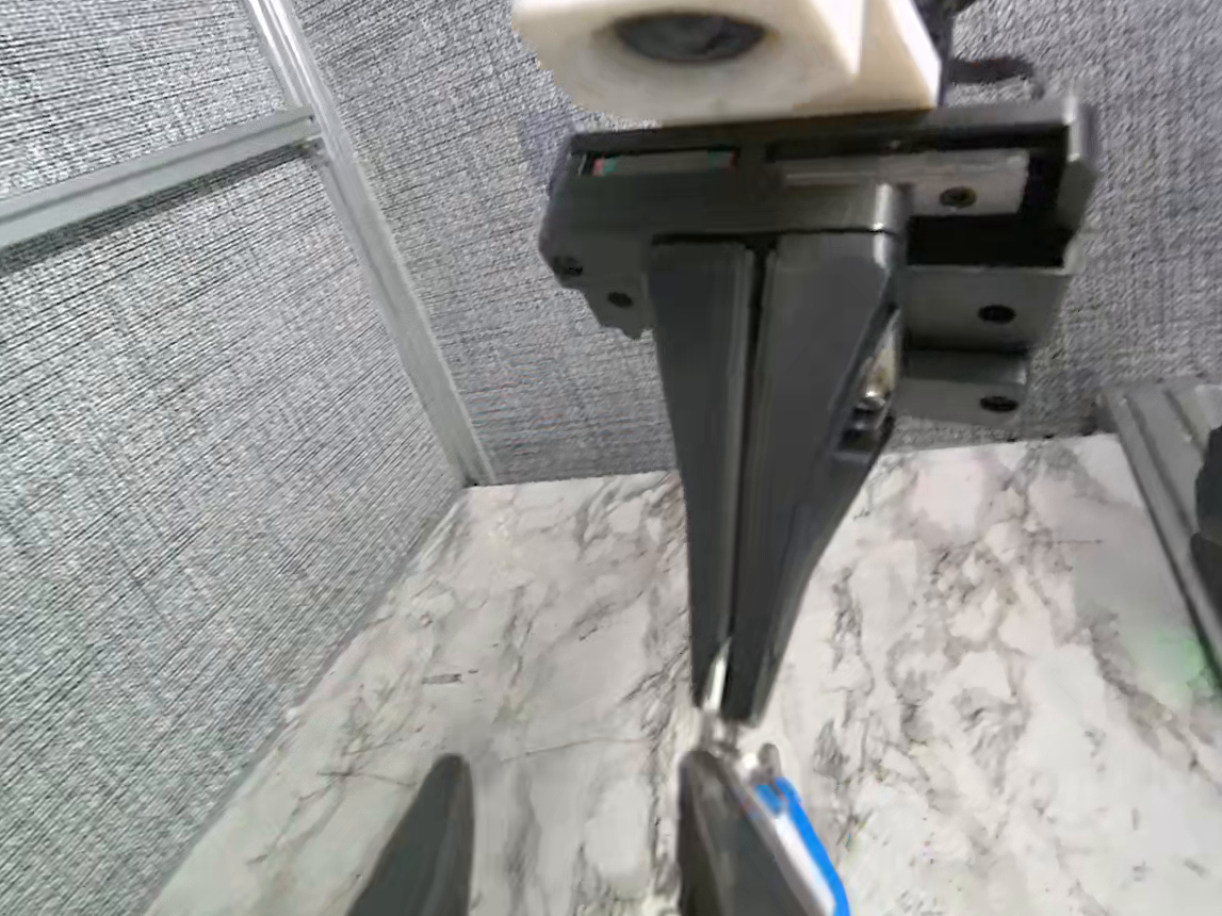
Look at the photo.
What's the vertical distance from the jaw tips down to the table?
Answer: about 34.4 cm
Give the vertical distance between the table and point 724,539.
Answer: about 34.4 cm
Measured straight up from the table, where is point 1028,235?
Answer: about 36.6 cm
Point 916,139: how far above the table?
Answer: about 38.9 cm
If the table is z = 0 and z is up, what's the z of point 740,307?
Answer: about 37.4 cm
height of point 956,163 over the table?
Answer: about 38.3 cm
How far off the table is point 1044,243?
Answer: about 36.5 cm
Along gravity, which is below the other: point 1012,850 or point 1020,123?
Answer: point 1012,850
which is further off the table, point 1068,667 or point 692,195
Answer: point 692,195
